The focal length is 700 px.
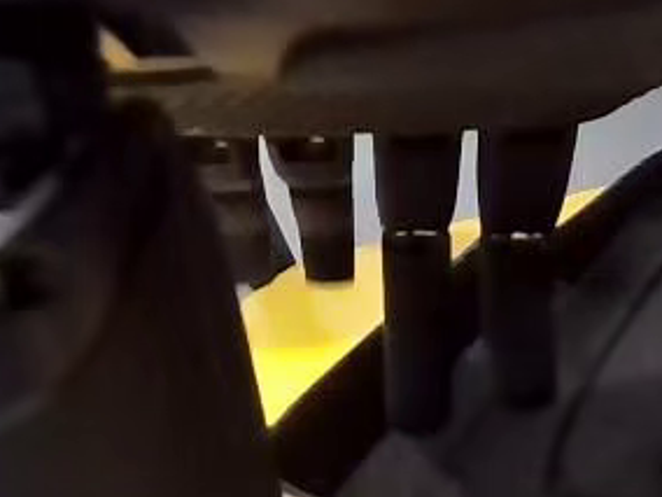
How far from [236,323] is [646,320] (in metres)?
0.188

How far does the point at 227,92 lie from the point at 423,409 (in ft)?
0.482

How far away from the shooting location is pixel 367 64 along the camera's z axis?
0.064 meters

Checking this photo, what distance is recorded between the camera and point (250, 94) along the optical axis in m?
0.073

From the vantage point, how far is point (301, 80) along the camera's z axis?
0.067 metres

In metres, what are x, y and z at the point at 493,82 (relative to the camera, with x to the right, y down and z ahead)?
(0.016, -0.016, 0.071)

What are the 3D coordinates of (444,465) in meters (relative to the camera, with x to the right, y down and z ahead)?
(0.030, 0.058, 0.185)

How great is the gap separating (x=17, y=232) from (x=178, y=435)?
2.1 centimetres

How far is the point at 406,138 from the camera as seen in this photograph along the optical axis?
0.470 ft

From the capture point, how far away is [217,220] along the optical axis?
0.222 feet

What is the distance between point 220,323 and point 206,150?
6.5 cm

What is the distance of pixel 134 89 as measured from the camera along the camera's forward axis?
0.065 m

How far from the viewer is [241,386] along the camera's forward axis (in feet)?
0.217

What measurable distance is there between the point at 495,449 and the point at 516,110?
4.99 inches

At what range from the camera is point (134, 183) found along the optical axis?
0.055 m

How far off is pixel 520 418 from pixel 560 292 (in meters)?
0.076

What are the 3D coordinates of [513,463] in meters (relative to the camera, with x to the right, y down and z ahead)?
(0.046, 0.054, 0.176)

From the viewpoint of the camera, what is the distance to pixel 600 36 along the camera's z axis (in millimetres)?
62
